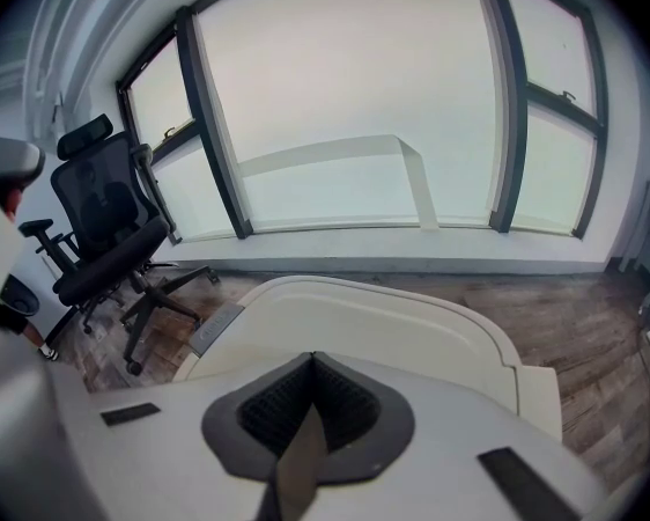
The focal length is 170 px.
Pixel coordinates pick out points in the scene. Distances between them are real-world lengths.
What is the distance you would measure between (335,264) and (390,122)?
0.764m

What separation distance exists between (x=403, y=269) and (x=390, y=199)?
1.379 ft

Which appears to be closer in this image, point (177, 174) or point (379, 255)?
point (379, 255)

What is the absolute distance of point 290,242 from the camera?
100.3 cm

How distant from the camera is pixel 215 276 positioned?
3.039ft

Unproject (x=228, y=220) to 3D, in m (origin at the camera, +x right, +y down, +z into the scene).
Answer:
(-0.715, -0.304, 1.174)

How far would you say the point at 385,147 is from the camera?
0.794m

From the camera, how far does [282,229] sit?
1137mm

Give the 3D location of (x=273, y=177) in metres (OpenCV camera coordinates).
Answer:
(-0.306, -0.505, 0.977)

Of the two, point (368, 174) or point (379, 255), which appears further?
point (368, 174)

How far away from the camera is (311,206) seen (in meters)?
1.053

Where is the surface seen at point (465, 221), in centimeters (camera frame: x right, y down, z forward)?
(85.1, -23.9, 90.0)

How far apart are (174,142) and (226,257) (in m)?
0.914

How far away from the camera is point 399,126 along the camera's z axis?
2.373 ft

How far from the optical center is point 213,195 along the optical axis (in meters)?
1.066

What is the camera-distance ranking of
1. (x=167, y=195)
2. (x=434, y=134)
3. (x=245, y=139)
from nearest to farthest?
(x=434, y=134) → (x=245, y=139) → (x=167, y=195)

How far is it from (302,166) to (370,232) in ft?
1.756

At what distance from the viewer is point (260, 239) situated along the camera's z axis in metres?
1.103

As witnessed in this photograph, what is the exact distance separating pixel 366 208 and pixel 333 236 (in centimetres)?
25.7

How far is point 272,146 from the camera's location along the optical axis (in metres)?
0.871

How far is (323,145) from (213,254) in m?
0.960

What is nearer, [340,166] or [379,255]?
[379,255]

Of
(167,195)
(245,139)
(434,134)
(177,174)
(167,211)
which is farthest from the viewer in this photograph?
(167,195)
